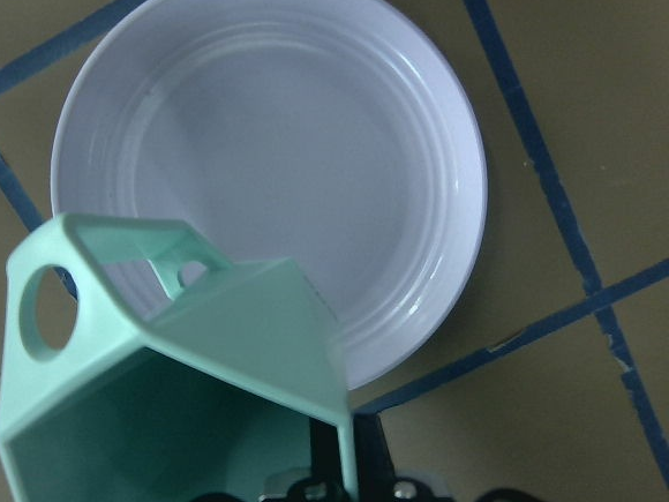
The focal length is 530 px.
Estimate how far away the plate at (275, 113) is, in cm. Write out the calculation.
Actual size ~ 19.2 cm
Edges: (104, 38), (474, 258)
Size in pixels = sqrt((474 - 104)**2 + (258 - 38)**2) = 430 px
Distance from the camera = focal length * actual size / size in pixels = 530 * 19.2 / 430 = 23.7 cm
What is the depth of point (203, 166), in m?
0.263
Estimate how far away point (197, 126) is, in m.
0.258
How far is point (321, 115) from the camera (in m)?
0.258
